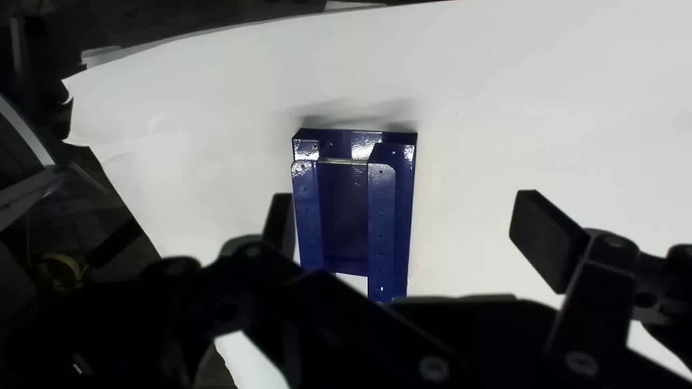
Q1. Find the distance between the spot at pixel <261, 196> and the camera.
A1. 48.3cm

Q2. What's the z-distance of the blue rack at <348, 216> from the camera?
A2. 42.1cm

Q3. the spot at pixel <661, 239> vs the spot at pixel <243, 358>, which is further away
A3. the spot at pixel <243, 358>

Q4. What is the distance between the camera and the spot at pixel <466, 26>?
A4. 35.4cm

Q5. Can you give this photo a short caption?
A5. Glossy blue holder on a white surface

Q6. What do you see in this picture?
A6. A shiny dark blue rectangular object with small holes along its sides sits on a white surface, with black gripper parts in the foreground and a dark, cluttered area to the left.

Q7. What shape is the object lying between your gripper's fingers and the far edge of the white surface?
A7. It is roughly rectangular, with raised sides and an open channel down the middle.

